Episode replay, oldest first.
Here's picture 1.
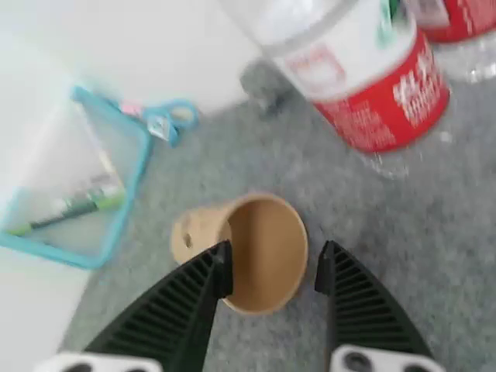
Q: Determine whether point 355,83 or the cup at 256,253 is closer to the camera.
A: point 355,83
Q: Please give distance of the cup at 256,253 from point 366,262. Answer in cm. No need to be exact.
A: around 7 cm
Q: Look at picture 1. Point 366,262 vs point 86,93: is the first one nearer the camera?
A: yep
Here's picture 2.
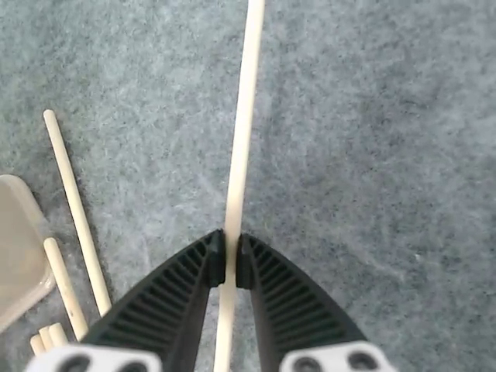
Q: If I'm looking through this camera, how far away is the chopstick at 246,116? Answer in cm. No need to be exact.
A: around 13 cm
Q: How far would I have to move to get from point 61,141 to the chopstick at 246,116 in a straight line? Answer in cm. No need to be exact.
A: around 12 cm
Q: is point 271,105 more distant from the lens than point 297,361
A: yep
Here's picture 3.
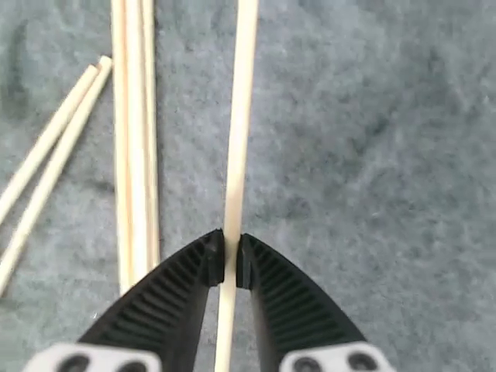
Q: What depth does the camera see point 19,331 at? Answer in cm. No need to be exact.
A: around 18 cm
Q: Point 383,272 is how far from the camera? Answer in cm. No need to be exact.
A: around 17 cm
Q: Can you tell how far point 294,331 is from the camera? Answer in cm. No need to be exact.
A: around 8 cm
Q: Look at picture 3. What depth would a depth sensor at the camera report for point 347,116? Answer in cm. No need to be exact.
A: around 16 cm
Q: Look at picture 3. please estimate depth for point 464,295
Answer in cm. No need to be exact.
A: around 17 cm
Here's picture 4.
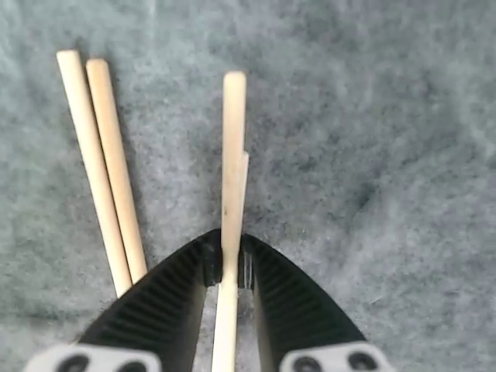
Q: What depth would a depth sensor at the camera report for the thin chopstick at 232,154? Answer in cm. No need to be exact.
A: around 11 cm
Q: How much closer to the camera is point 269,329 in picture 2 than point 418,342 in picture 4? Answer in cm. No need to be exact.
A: 5 cm
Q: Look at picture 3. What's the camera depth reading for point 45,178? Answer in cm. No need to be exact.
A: around 17 cm
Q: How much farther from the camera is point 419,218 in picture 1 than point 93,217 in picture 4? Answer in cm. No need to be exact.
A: 8 cm
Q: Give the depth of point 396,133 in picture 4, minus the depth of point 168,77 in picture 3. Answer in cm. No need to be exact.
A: -5 cm
